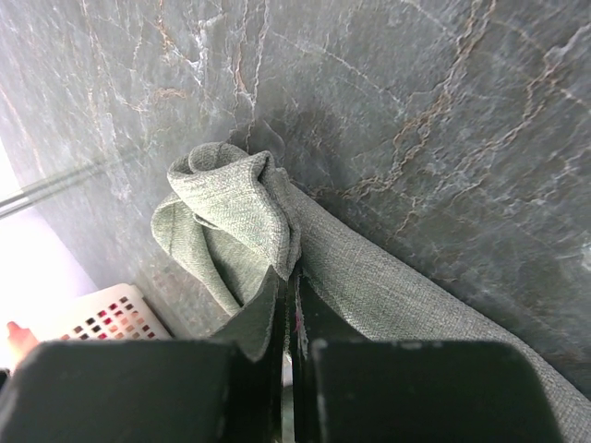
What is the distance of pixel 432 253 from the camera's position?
0.121m

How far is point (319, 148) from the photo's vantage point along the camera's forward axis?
130 millimetres

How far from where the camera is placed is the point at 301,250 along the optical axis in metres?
0.145

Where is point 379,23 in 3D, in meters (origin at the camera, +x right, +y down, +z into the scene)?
(0.022, -0.052, 0.094)

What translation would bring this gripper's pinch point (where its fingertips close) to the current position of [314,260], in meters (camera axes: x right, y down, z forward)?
(0.010, -0.006, -0.005)

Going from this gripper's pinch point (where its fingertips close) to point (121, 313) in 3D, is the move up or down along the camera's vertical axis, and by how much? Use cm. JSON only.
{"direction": "down", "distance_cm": 8.2}

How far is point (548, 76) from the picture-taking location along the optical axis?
0.077 meters

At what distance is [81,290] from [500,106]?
2.596 feet

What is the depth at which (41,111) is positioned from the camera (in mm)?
333

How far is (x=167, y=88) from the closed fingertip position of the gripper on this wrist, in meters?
0.108

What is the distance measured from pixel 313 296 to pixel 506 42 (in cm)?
7.9

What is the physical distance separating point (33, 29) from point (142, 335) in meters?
0.309

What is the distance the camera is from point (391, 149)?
0.111 metres

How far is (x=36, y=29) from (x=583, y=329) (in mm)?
335

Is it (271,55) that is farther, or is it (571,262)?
(271,55)

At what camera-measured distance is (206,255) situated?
20.5cm

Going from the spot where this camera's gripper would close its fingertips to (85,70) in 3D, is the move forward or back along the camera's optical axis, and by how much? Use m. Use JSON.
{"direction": "forward", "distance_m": 0.076}

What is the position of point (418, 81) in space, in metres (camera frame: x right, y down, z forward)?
(0.033, -0.037, 0.095)

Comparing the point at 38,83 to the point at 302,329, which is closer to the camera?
the point at 302,329

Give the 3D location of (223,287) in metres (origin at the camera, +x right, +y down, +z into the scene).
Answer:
(-0.040, 0.037, 0.208)

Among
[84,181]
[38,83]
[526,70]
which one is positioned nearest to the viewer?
[526,70]

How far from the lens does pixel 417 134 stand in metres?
0.103

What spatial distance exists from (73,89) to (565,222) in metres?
0.295

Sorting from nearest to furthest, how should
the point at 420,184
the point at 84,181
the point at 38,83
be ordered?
1. the point at 420,184
2. the point at 38,83
3. the point at 84,181

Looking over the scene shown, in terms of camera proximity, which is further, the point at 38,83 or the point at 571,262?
the point at 38,83

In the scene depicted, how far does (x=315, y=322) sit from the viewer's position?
8.7 centimetres
